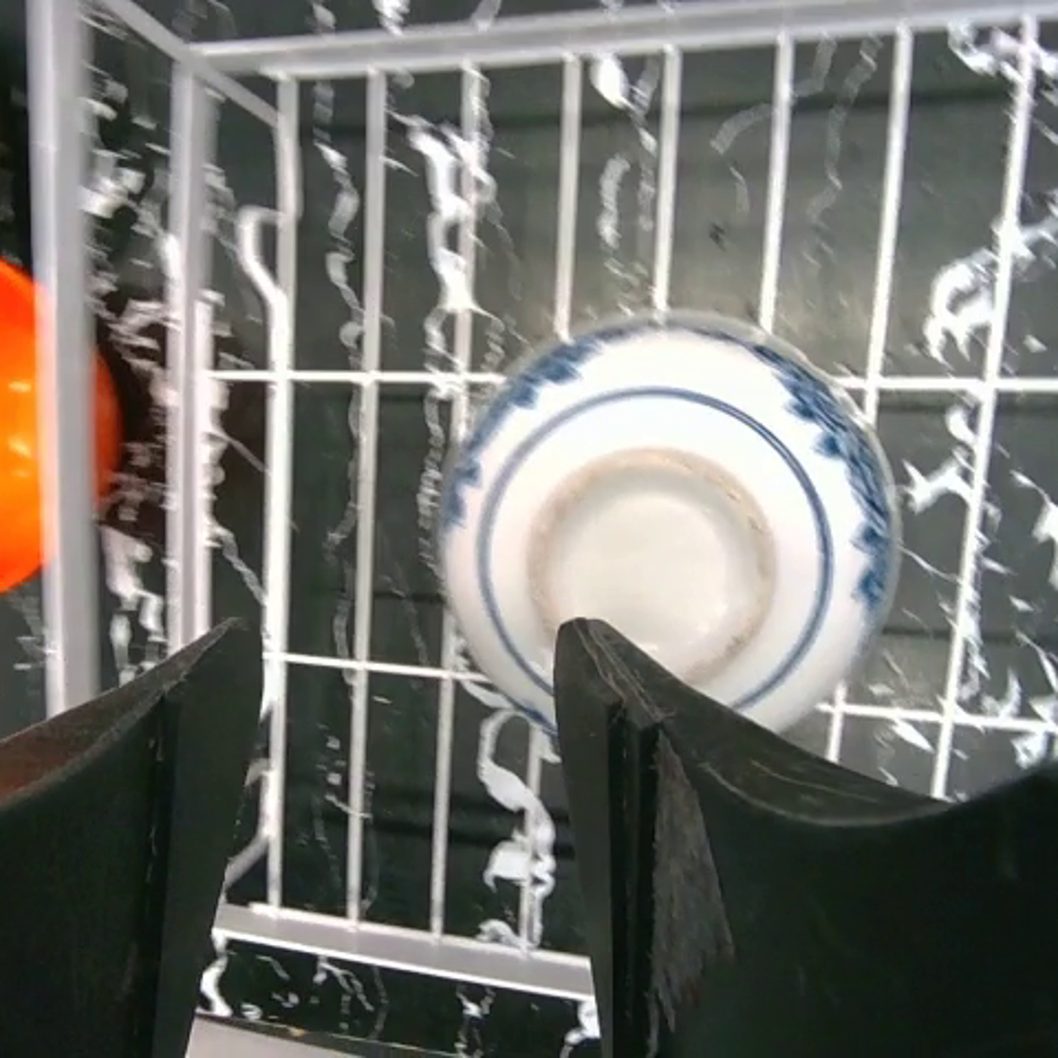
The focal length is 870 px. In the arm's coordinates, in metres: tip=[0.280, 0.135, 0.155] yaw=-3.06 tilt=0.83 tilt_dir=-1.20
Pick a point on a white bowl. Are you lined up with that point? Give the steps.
White bowl: pixel (666, 479)
Going straight down, the gripper lands at: (479, 591)
Error right in the picture ≈ 0.041 m
Error up in the picture ≈ 0.026 m
Picture right, in the arm's axes = (cos(yaw), sin(yaw)) = (cos(-3.06), sin(-3.06)) = (-0.997, -0.082)
Picture up, in the arm's axes = (-sin(yaw), cos(yaw)) = (0.082, -0.997)
Move = error right × picture right + error up × picture up = 0.041 × (-0.997, -0.082) + 0.026 × (0.082, -0.997) = (-0.039, -0.029) m
New position = tip + move = (0.280, 0.135) + (-0.039, -0.029) = (0.241, 0.106) m
Distance to move = √((-0.039)² + (-0.029)²) = 0.049 m
Lined up (within 0.02 m)? 0.049 ≥ 0.02, so no
